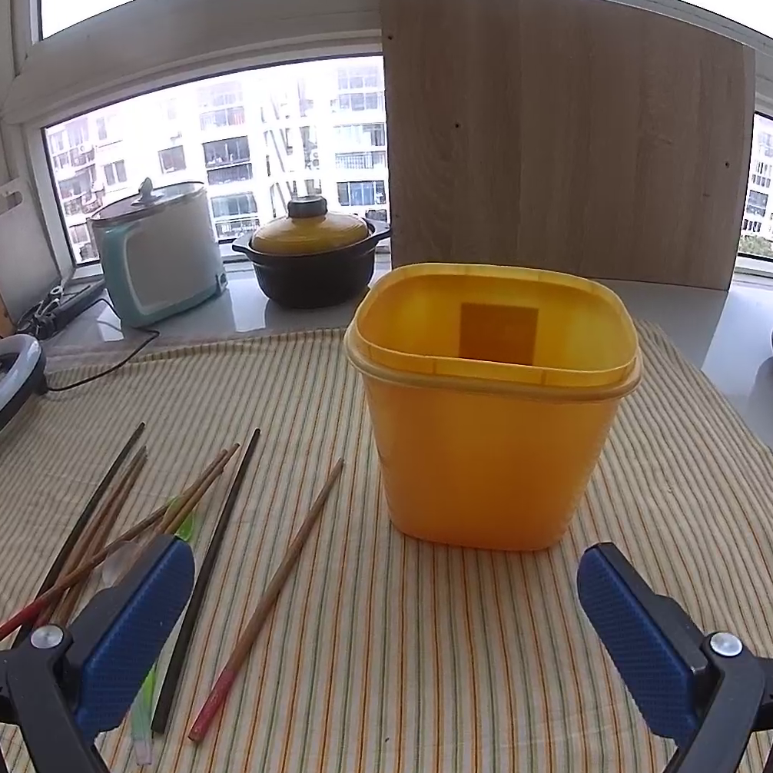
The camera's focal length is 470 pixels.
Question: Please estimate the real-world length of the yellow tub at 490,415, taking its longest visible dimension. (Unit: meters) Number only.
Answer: 0.173

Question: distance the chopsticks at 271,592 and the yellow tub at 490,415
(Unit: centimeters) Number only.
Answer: 16.5

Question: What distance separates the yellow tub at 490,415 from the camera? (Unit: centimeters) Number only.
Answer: 20.2

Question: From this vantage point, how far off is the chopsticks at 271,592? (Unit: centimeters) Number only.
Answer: 25.9

